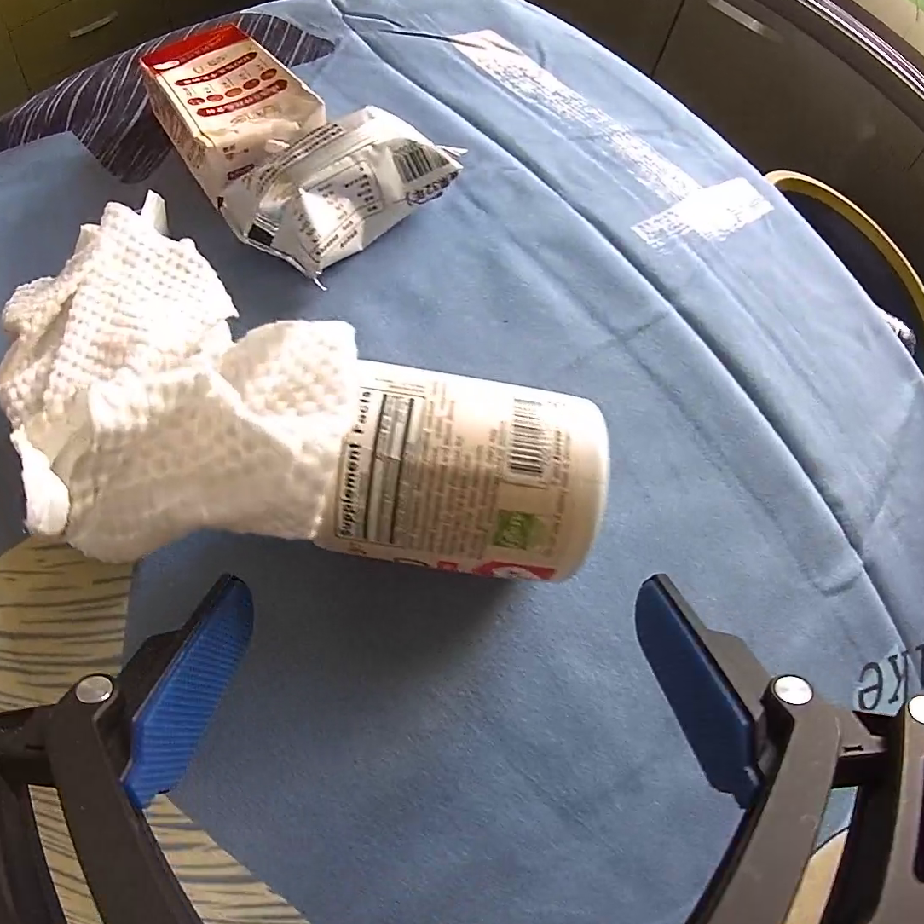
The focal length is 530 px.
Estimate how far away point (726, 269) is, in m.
0.208
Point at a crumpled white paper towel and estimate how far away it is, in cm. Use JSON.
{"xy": [141, 388], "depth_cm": 8.1}
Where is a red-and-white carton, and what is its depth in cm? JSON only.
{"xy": [218, 94], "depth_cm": 17.0}
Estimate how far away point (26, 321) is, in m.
0.116
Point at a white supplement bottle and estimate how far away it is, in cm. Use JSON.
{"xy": [474, 473], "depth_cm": 10.7}
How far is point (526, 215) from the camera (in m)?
0.201
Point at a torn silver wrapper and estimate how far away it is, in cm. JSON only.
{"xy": [333, 196], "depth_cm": 16.2}
